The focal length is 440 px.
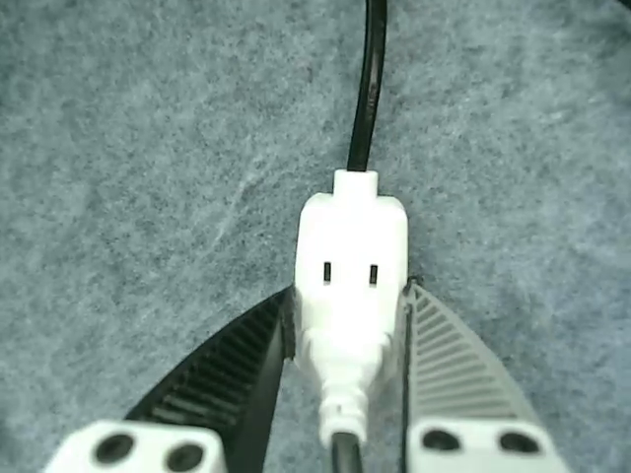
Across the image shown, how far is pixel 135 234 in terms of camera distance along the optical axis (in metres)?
0.136

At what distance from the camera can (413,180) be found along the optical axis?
126 mm

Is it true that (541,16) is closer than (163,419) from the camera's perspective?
No

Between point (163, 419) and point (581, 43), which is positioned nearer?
point (163, 419)

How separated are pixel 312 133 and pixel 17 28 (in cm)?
8.7

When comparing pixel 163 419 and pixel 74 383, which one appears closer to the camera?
pixel 163 419

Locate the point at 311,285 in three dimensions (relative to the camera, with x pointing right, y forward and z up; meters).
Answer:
(-0.001, 0.116, -0.013)

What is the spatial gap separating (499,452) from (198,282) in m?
0.096

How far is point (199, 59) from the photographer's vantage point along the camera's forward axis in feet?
0.397

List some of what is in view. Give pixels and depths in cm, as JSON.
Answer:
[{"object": "white outlet socket", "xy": [352, 247], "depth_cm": 11.3}, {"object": "white two-prong plug", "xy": [340, 378], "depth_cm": 10.3}]

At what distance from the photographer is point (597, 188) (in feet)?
0.401

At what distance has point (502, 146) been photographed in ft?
0.397

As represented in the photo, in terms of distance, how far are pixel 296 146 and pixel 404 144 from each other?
3.0 cm

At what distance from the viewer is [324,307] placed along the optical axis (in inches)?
4.56

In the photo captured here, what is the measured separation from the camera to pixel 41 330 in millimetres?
148

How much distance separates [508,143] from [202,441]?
0.340 ft

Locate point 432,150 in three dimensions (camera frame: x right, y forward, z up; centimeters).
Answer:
(3.2, 12.3, 2.4)

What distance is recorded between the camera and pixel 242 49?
120 mm
